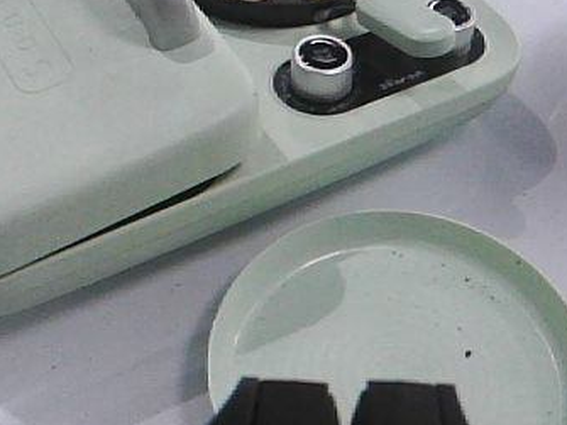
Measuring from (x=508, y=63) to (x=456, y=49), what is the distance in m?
0.034

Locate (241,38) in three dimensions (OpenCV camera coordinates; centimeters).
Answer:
(-2.4, -9.9, 48.1)

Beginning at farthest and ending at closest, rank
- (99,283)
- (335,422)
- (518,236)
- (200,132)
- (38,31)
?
(518,236)
(99,283)
(38,31)
(200,132)
(335,422)

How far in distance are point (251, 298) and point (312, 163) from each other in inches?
2.99

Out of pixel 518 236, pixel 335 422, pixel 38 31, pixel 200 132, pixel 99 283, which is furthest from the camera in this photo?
pixel 518 236

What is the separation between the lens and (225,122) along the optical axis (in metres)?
0.380

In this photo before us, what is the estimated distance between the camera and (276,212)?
473mm

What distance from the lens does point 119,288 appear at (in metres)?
0.437

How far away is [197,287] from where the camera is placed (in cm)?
43.8

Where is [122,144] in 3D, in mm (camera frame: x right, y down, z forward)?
(-69, -29, 365)

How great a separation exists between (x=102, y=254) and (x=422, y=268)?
6.60 inches

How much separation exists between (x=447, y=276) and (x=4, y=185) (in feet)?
0.740

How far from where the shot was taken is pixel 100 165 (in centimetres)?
36.1

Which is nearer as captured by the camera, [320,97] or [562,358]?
[562,358]

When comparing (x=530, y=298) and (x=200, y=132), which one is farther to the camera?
(x=530, y=298)

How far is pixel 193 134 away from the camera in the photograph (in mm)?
374

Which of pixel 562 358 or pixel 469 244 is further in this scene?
pixel 469 244

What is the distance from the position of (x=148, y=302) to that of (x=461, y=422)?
34.2 cm

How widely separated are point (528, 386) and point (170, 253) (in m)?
0.200

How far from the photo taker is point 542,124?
1.744 feet

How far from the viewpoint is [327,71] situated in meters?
0.433

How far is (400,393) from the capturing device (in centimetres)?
10.9

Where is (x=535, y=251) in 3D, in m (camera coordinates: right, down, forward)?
(0.143, 0.022, 0.462)
